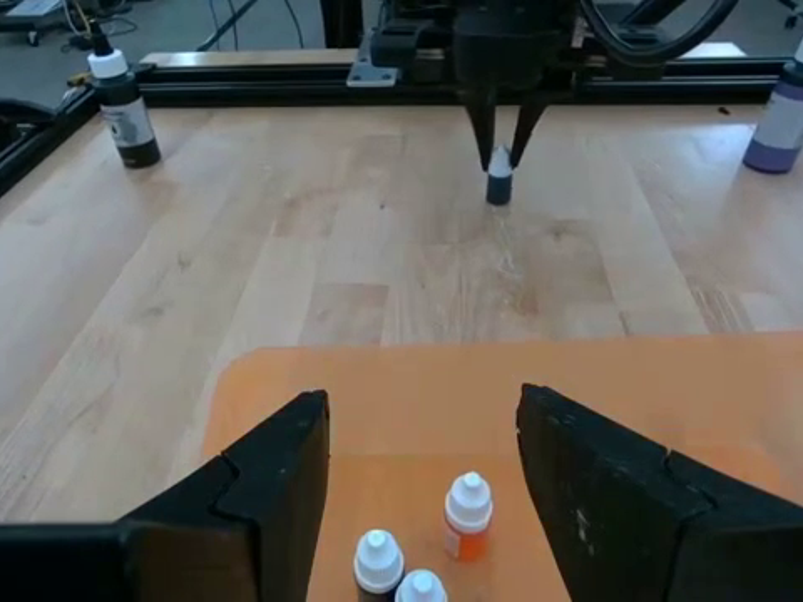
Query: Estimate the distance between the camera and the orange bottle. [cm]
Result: 19.6 centimeters
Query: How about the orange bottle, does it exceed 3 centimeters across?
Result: no
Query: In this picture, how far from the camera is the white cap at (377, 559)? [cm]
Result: 18.1 centimeters
